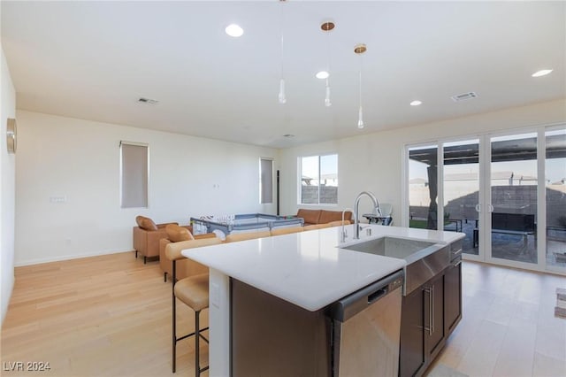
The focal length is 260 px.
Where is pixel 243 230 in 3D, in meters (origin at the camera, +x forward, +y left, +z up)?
(4.67, 0.71, -0.76)

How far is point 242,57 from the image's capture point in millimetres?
2822

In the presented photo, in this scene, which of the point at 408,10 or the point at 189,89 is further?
the point at 189,89

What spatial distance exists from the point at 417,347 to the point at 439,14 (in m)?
2.58

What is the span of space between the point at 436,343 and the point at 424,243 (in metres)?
0.76

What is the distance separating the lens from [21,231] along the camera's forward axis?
465cm

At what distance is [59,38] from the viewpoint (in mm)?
2480

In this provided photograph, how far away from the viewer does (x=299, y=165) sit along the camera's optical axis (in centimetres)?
844

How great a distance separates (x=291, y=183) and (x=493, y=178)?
525 centimetres

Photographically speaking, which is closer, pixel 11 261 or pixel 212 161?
pixel 11 261

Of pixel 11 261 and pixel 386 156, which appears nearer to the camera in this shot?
pixel 11 261

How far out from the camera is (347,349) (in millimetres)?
1132

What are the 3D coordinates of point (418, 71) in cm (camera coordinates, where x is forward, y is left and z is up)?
(314, -166, 143)

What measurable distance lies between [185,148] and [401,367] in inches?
251

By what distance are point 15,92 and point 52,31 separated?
89.6 inches

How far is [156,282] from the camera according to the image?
3.81 meters

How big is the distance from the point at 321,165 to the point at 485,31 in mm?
5724

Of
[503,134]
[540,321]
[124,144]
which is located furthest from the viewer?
[124,144]

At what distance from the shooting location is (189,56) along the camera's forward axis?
2.80 metres

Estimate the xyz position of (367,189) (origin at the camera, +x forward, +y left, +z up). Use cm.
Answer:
(670, -220, -3)

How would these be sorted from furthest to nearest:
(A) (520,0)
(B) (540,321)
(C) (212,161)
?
1. (C) (212,161)
2. (B) (540,321)
3. (A) (520,0)

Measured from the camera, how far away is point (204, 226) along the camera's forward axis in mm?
5133

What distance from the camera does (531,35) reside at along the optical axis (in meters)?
2.44
